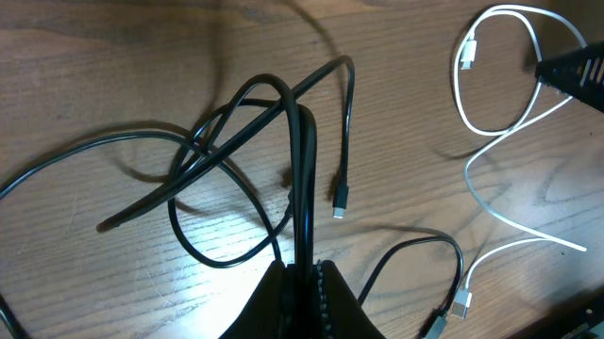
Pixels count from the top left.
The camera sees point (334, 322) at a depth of 0.061 m.
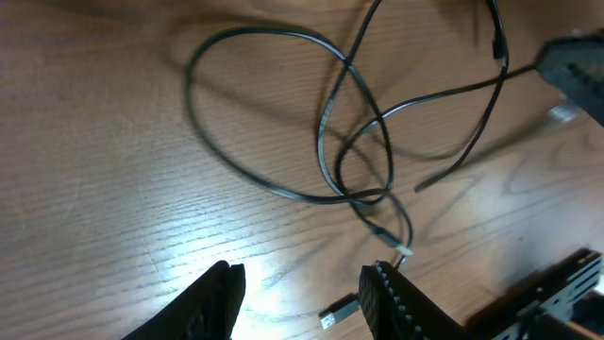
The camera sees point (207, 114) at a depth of 0.205 m.
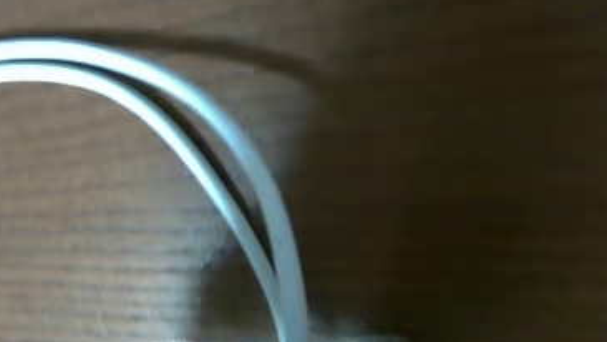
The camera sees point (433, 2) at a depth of 0.084 m.
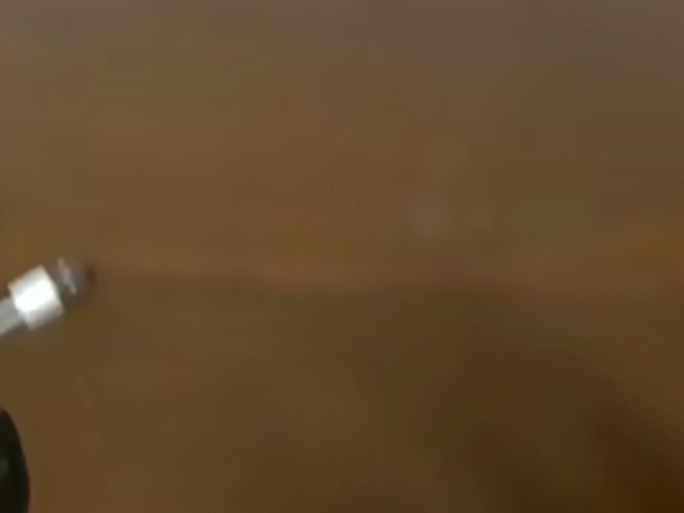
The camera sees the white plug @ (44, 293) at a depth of 0.315 m.
